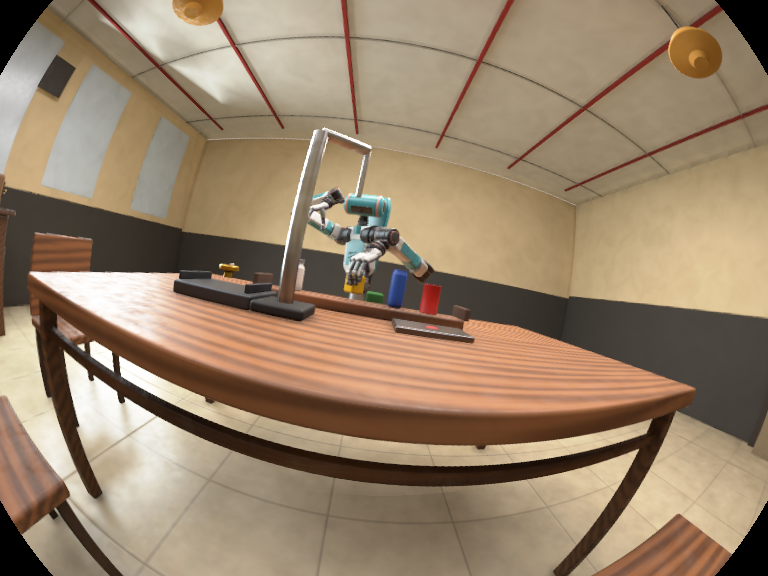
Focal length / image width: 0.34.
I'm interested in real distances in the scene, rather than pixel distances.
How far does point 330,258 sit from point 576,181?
441.5cm

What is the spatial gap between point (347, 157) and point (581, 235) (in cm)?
464.9

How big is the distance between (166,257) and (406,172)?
15.171ft

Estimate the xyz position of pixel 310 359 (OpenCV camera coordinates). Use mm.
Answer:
(-104, 101, 354)

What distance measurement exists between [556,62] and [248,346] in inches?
117.04

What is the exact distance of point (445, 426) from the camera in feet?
0.854

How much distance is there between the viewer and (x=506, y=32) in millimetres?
1300

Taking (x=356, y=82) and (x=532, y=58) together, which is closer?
(x=532, y=58)

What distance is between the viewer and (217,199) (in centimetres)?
403.2

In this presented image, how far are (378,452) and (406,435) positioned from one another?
3.962ft

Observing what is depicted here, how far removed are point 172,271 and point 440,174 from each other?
208.37 inches

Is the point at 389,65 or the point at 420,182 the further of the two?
the point at 420,182

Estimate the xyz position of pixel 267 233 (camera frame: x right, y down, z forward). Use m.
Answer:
(-1.963, -0.918, 4.100)

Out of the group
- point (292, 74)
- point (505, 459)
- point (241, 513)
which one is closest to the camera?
point (241, 513)

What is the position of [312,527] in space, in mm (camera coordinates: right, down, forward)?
(-256, 858, 647)

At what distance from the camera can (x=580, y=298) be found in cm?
398.9

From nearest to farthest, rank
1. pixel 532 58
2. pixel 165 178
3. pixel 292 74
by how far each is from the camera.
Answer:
pixel 532 58
pixel 292 74
pixel 165 178

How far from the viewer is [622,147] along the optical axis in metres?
2.066

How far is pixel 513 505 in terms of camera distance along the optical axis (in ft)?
2.694

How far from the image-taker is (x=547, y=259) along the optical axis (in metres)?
4.305

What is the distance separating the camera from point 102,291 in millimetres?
354

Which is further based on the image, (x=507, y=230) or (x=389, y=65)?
(x=507, y=230)

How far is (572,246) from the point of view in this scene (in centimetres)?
432.1
